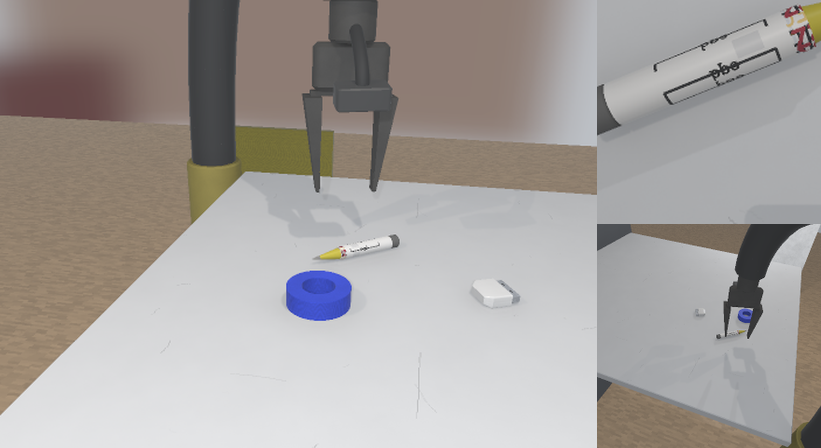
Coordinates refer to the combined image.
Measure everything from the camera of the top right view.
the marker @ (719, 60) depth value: 15.1 cm
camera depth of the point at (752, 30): 15.0 cm
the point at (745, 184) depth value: 17.3 cm
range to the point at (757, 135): 16.9 cm
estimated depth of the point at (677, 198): 17.6 cm
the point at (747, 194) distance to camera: 17.4 cm
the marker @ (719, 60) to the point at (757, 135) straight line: 3.3 cm
